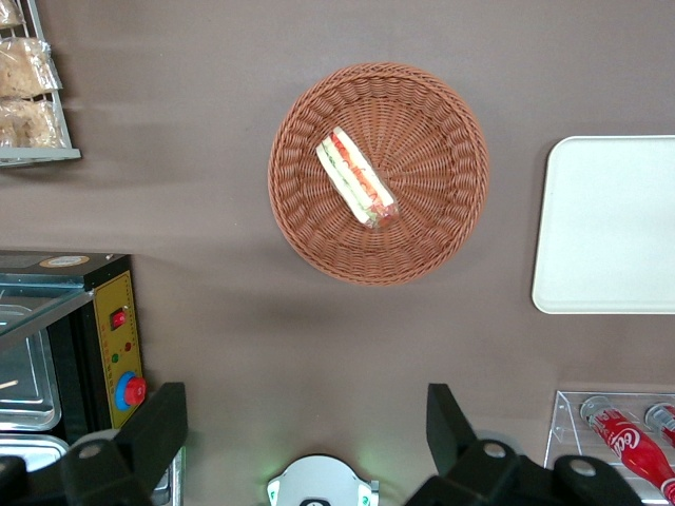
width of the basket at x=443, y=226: 11.5 in
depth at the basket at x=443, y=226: 23.1 in
